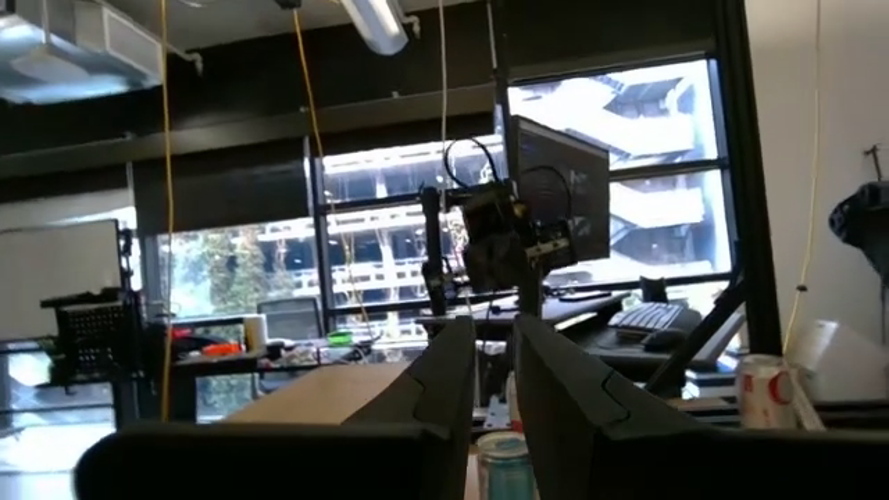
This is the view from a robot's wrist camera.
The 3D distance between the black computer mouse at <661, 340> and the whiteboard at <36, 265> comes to 409.5cm.
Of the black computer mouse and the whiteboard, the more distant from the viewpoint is the whiteboard.
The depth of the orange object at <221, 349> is 242.3cm.
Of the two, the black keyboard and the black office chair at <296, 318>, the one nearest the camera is the black keyboard.
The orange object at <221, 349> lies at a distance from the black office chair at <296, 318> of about 101.4cm.
